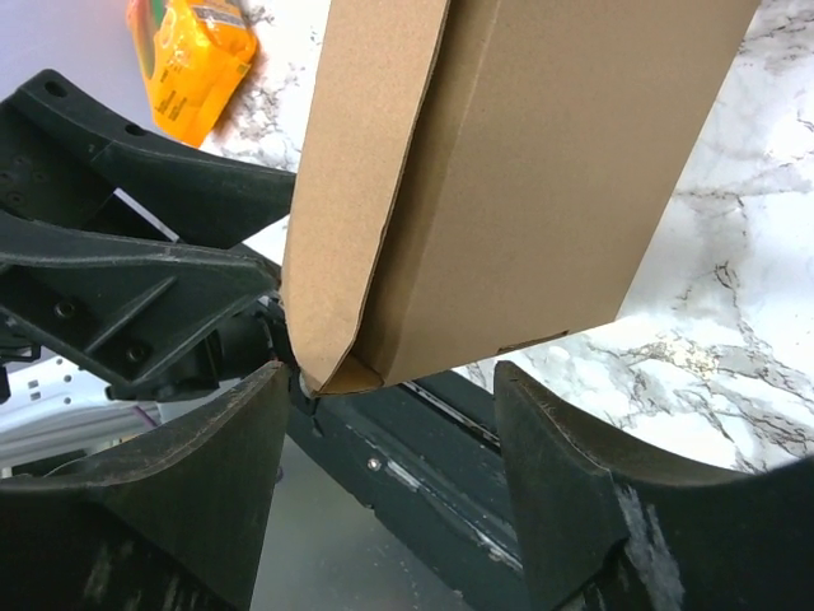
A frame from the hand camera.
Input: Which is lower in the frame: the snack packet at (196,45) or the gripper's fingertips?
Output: the gripper's fingertips
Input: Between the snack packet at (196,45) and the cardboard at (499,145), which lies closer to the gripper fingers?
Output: the cardboard
